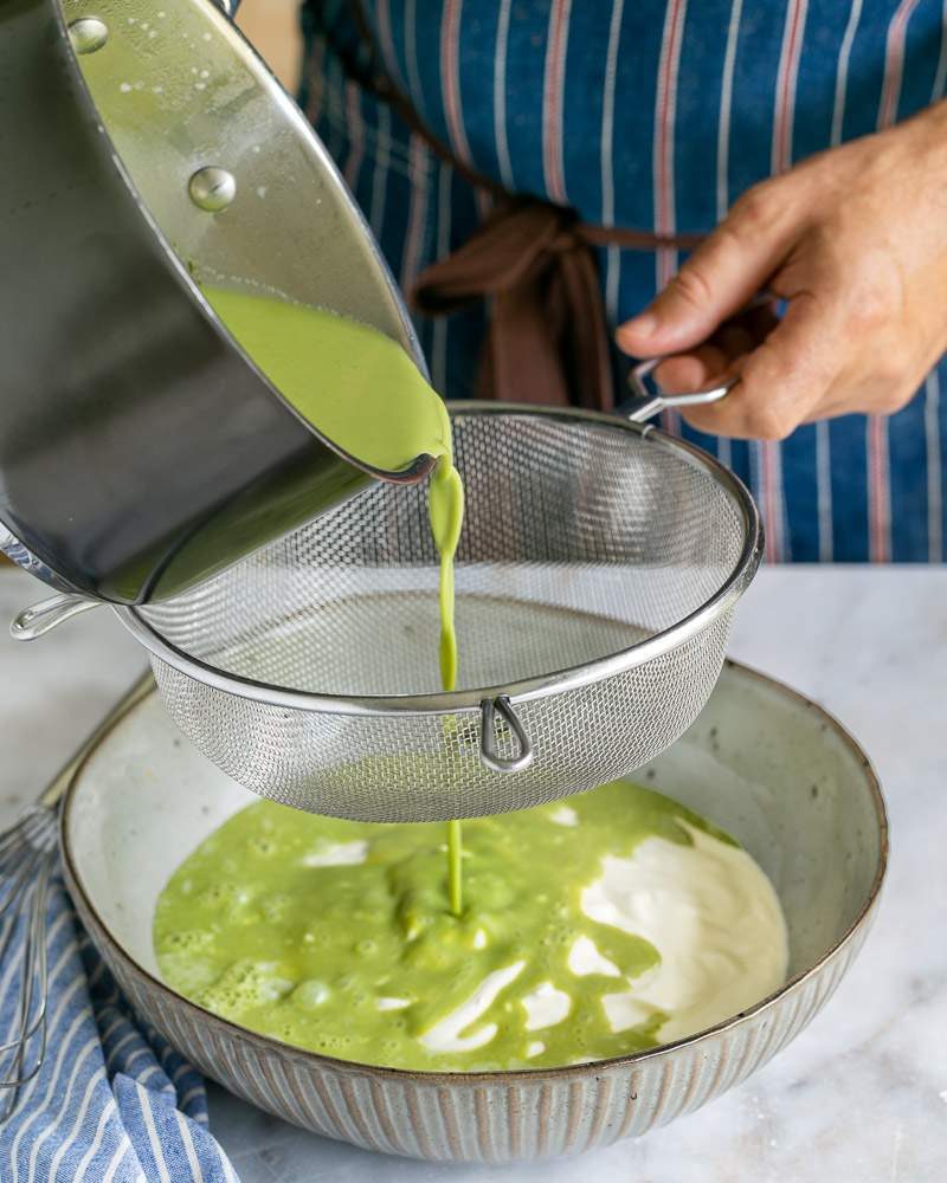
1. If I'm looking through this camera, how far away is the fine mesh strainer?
Estimated at 739 millimetres.
